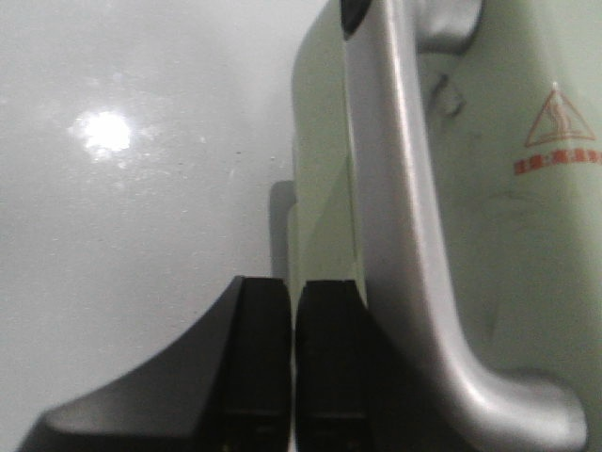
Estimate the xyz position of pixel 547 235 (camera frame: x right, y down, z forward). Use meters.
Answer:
(0.064, 0.008, 0.121)

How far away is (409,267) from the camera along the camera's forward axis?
101 millimetres

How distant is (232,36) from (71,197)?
17.5 cm

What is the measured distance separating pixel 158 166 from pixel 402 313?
249 mm

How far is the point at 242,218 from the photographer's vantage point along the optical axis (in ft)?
1.050

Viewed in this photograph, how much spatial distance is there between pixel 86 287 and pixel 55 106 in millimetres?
122

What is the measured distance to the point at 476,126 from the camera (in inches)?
5.71

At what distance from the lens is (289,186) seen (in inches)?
13.36

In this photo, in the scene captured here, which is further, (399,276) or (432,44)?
(432,44)

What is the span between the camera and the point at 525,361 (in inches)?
4.71

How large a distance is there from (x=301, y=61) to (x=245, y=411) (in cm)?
18.6

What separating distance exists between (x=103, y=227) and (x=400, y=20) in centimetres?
23.6

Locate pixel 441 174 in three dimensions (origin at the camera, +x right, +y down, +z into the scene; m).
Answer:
(0.048, -0.010, 0.158)

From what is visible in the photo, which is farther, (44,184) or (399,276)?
(44,184)

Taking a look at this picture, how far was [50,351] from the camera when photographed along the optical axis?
0.260m

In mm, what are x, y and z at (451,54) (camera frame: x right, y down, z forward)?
(49, -49, 152)

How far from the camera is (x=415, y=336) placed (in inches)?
3.86

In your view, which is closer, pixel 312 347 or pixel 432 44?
pixel 312 347

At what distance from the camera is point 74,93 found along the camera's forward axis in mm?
313

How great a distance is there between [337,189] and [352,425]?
0.113 m

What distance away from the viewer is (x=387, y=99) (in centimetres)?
11.3

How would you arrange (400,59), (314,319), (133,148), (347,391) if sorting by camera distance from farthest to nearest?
(133,148) → (400,59) → (314,319) → (347,391)

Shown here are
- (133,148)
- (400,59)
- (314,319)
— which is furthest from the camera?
(133,148)
